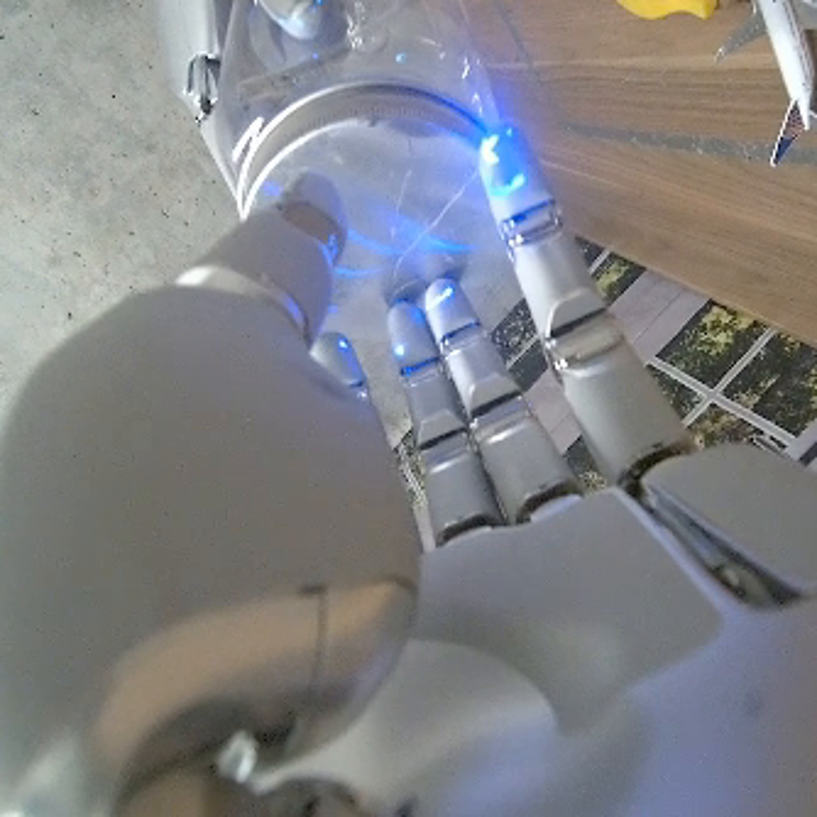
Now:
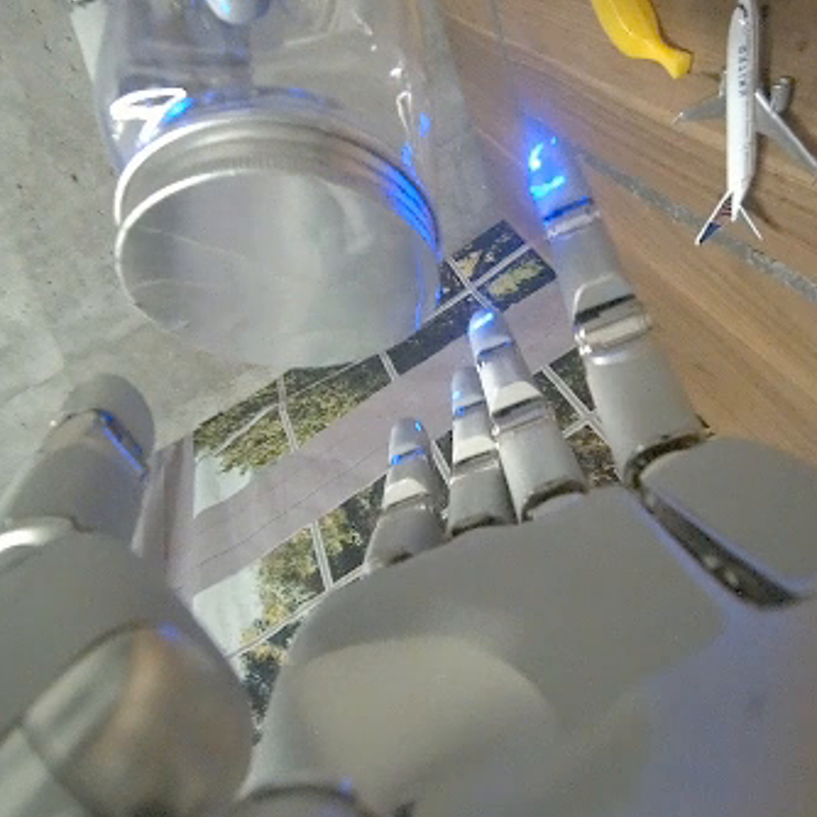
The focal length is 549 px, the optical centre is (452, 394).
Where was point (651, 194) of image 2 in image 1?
[715, 144]
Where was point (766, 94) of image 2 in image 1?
out of view
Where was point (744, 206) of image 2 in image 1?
[816, 111]
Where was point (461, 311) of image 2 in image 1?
hidden
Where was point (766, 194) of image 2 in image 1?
out of view
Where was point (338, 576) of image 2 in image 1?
hidden
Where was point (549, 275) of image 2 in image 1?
[635, 271]
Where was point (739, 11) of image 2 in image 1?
out of view
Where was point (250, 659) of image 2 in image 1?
hidden
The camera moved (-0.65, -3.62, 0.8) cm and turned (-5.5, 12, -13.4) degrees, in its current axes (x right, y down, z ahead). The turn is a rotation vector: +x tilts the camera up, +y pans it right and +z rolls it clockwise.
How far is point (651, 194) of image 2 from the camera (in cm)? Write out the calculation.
Same point in image 1: (715, 144)
Lens distortion: small, but non-square pixels can throw off triangulation
Depth ≈ 52.0 cm
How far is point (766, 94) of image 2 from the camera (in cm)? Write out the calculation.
Same point in image 1: out of view, so can't triangulate
Depth ≈ 33.7 cm
